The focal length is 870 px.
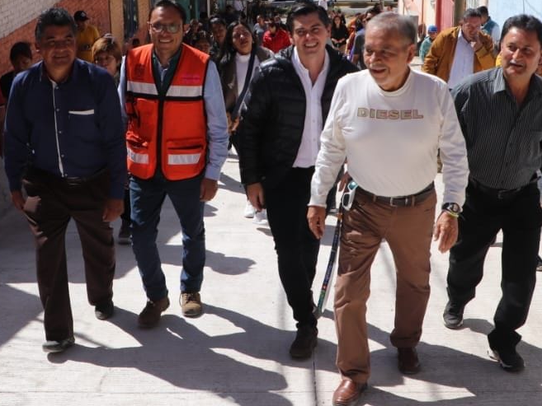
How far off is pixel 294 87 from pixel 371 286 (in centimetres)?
166

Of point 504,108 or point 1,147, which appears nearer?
point 504,108

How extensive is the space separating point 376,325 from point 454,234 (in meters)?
1.19

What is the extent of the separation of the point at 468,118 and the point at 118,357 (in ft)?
6.85

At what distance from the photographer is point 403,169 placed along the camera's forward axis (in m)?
3.64

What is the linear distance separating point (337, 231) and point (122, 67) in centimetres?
149

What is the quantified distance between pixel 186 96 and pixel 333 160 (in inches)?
38.0

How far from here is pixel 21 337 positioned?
459cm

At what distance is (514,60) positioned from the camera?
391 cm

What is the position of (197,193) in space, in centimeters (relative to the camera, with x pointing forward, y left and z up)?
(453, 38, 5)

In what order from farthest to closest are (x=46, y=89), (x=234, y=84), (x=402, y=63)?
(x=234, y=84) > (x=46, y=89) > (x=402, y=63)

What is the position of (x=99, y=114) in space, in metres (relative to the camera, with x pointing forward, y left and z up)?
(4.17, 0.82, 0.43)

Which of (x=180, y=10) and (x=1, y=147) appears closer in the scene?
(x=180, y=10)

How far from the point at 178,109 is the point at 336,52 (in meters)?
0.89

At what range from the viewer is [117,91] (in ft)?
14.4

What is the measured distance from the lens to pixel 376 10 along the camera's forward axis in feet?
59.1

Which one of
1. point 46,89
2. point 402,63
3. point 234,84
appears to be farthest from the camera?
point 234,84

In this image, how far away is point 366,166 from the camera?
3689mm

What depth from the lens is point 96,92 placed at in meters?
4.16

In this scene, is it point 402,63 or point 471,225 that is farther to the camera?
point 471,225

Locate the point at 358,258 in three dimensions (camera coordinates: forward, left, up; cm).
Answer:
(378, -38, -24)

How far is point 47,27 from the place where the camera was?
407 cm

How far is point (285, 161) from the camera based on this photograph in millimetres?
4244
